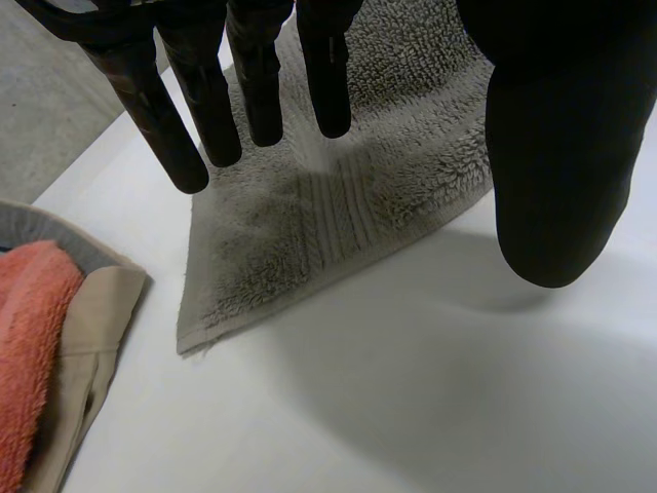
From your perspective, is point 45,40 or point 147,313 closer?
point 147,313

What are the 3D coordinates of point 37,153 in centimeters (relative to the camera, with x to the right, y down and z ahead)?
(-37.6, -12.4, 51.4)

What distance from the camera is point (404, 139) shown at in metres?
0.17

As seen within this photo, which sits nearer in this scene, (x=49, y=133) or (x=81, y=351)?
(x=81, y=351)

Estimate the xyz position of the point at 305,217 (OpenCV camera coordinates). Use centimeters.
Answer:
(-1.1, -1.4, 17.9)

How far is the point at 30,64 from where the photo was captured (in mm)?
493

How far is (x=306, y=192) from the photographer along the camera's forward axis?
18.8 centimetres

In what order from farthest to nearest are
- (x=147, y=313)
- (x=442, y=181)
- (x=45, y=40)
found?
(x=45, y=40), (x=147, y=313), (x=442, y=181)

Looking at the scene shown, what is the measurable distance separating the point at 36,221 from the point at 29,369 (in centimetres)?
19.3

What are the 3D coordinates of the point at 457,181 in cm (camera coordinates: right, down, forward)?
(4.7, -2.5, 14.8)

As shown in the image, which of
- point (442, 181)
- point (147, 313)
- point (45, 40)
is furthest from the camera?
point (45, 40)

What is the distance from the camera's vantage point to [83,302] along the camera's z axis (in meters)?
0.18

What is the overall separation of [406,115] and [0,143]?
538 millimetres

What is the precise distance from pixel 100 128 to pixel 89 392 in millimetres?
498

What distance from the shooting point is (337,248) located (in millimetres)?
159

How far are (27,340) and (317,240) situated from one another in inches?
5.08

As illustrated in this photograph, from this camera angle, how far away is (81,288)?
191 mm

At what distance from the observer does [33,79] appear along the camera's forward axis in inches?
19.59

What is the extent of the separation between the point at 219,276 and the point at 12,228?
0.25m

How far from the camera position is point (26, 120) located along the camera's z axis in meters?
0.50

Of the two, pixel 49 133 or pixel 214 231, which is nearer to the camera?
pixel 214 231

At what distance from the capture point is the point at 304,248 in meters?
0.17

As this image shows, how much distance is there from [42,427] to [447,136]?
204 mm
